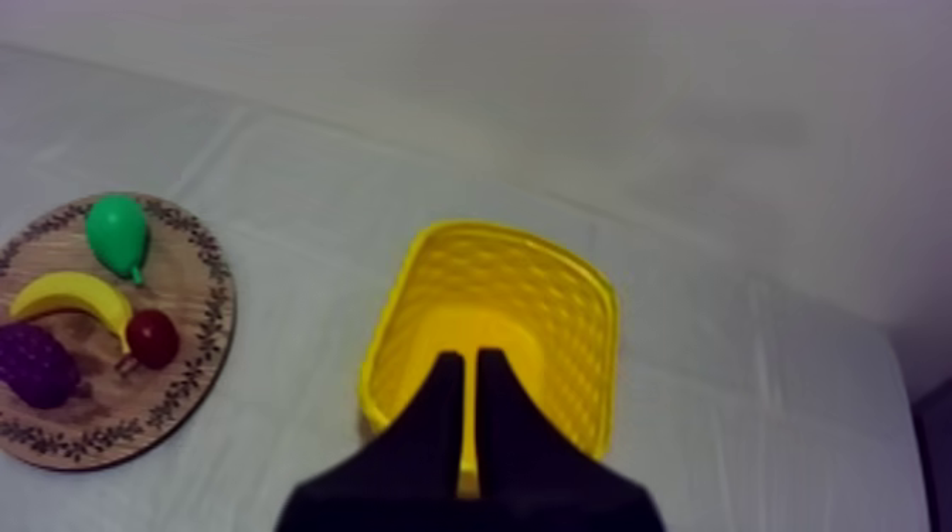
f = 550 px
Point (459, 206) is 0.0 cm above the table.
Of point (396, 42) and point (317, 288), point (396, 42) is higher.
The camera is 43.5 cm above the table.
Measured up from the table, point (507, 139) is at 4.9 cm.
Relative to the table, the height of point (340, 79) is 5.6 cm.
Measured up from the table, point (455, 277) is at 4.3 cm.
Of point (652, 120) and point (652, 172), point (652, 172) is lower.
